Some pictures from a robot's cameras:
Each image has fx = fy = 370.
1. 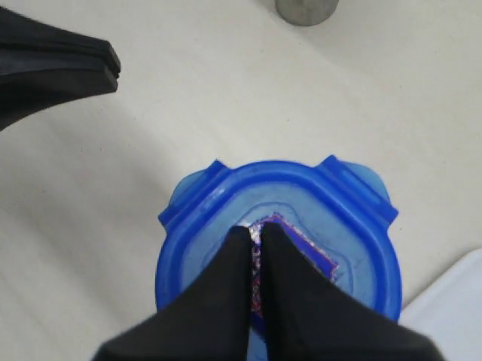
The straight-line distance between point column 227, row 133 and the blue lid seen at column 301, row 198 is 21.2 cm.
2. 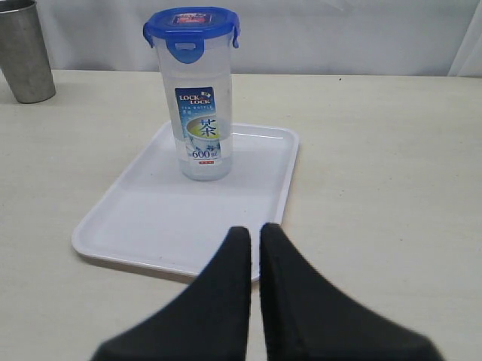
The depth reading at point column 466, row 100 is 62.5 cm.
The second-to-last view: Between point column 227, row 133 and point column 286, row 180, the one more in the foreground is point column 286, row 180.
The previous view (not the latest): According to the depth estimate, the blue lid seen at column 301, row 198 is 14.9 cm from the camera.
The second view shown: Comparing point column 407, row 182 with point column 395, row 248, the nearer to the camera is point column 395, row 248.
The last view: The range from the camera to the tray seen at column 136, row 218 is 40.0 cm.
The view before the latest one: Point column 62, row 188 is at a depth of 34.8 cm.
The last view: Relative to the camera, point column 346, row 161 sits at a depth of 48.3 cm.
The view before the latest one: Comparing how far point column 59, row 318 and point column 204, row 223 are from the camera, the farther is point column 59, row 318.
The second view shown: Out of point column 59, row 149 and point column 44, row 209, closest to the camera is point column 44, row 209.
